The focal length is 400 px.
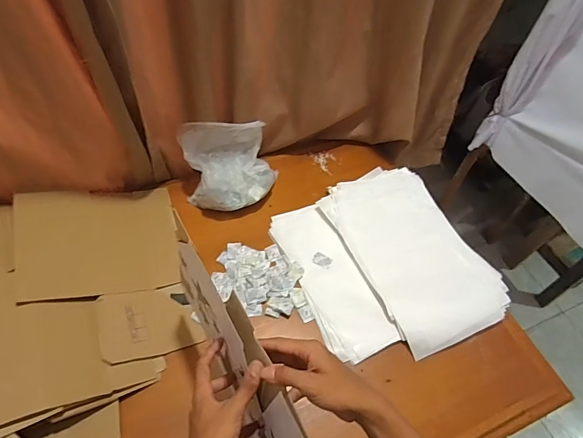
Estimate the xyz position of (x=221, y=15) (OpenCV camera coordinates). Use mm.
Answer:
(-123, -357, 699)

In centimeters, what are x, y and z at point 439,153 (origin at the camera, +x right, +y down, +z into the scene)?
(45.0, -19.9, 120.5)

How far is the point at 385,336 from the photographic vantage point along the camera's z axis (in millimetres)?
781

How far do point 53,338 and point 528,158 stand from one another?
1.165 meters

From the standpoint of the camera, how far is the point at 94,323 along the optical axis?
729 mm

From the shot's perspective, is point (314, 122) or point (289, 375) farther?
point (314, 122)

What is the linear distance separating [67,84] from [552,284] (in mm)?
1852

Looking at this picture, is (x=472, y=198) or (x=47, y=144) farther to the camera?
(x=472, y=198)

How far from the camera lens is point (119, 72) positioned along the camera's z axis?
671mm

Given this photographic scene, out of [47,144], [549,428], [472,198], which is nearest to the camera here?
[47,144]

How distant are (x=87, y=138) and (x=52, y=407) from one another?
49.6 cm

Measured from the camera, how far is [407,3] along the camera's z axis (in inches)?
29.31

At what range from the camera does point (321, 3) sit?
0.726 meters

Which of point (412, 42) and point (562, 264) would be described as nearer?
point (412, 42)

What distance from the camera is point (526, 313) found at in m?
1.684

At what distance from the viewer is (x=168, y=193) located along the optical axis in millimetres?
972

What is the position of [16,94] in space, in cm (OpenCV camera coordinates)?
(-45.2, -20.5, 65.4)

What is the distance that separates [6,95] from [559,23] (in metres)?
1.105

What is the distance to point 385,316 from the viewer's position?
0.803 m

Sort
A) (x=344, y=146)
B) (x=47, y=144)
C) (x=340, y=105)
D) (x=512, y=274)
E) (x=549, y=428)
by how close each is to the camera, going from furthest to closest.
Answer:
(x=512, y=274)
(x=549, y=428)
(x=344, y=146)
(x=340, y=105)
(x=47, y=144)

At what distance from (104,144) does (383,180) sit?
0.642 metres

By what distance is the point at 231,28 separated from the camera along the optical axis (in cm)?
73.2

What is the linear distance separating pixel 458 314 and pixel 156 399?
0.603 meters
